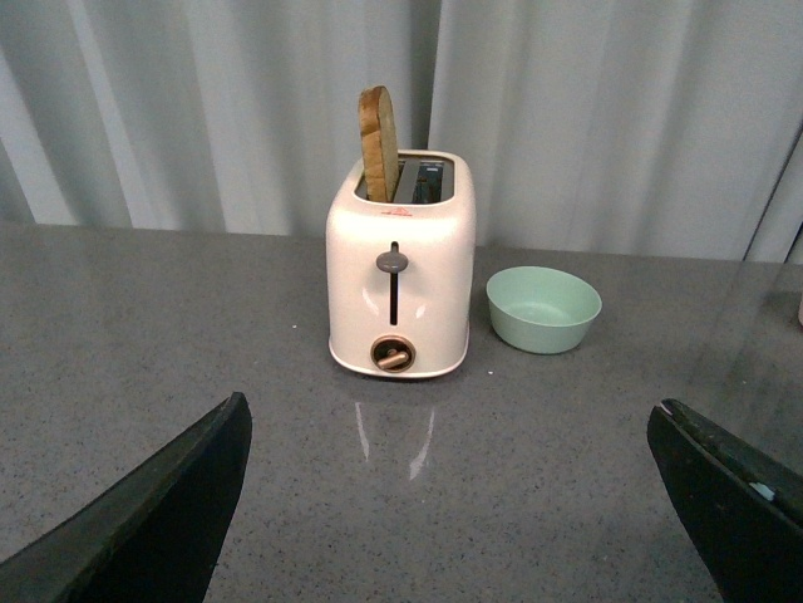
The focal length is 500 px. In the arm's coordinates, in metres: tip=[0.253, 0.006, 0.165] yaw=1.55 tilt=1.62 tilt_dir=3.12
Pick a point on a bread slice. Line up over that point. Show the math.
Bread slice: at (378, 128)
Where the gripper would land: below the image
Gap right in the image ≈ -0.027 m
Gap up in the image ≈ 0.364 m
Image right, in the arm's axes = (cos(yaw), sin(yaw)) = (cos(1.55), sin(1.55)) = (0.021, 1.000)
Image up, in the arm's axes = (-sin(yaw), cos(yaw)) = (-1.000, 0.021)
Move = gap right × image right + gap up × image up = -0.027 × (0.021, 1.000) + 0.364 × (-1.000, 0.021) = (-0.365, -0.019) m
Goal = tip + move = (0.253, 0.006) + (-0.365, -0.019) = (-0.112, -0.013) m
Length of the move = √((-0.365)² + (-0.019)²) = 0.365 m
Lined up before moving (within 0.02 m)? 0.365 ≥ 0.02, so no
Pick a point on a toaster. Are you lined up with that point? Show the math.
Toaster: at (399, 256)
Where the gripper would land: below the image
Gap right in the image ≈ -0.006 m
Gap up in the image ≈ 0.275 m
Image right, in the arm's axes = (cos(yaw), sin(yaw)) = (cos(1.55), sin(1.55)) = (0.021, 1.000)
Image up, in the arm's axes = (-sin(yaw), cos(yaw)) = (-1.000, 0.021)
Move = gap right × image right + gap up × image up = -0.006 × (0.021, 1.000) + 0.275 × (-1.000, 0.021) = (-0.275, 0.000) m
Goal = tip + move = (0.253, 0.006) + (-0.275, 0.000) = (-0.022, 0.006) m
Length of the move = √((-0.275)² + 0.000²) = 0.275 m
Lined up (within 0.02 m)? 0.275 ≥ 0.02, so no
